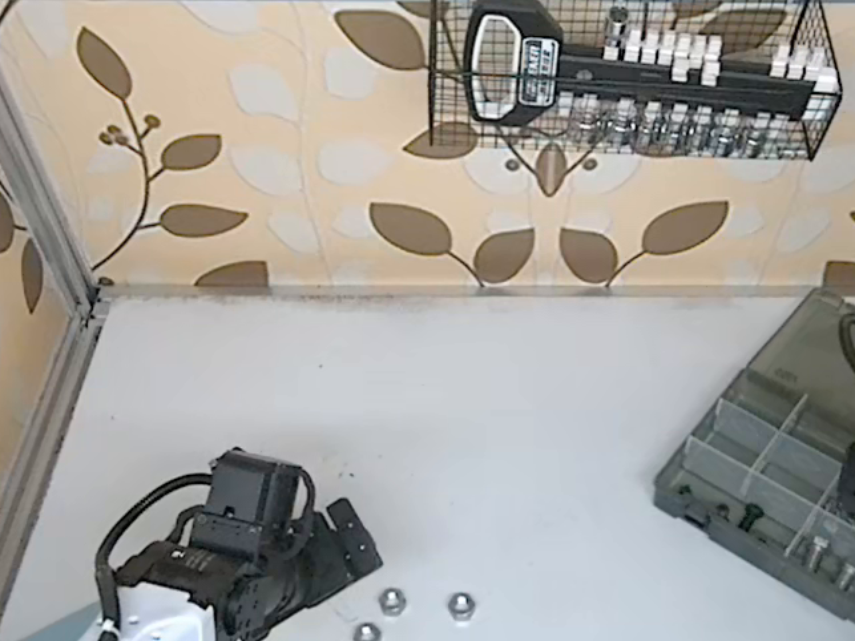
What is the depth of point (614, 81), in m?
0.833
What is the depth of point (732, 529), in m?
0.999
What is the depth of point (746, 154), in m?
0.910
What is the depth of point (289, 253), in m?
1.218
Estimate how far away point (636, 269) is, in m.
1.242
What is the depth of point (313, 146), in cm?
110.5
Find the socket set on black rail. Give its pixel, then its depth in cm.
(633, 91), 86.4 cm
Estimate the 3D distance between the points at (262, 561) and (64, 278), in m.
0.679
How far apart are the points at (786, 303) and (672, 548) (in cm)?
38.7
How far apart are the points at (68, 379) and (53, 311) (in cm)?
9.0
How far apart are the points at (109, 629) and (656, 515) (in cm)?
61.3
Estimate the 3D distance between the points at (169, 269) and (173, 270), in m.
0.005
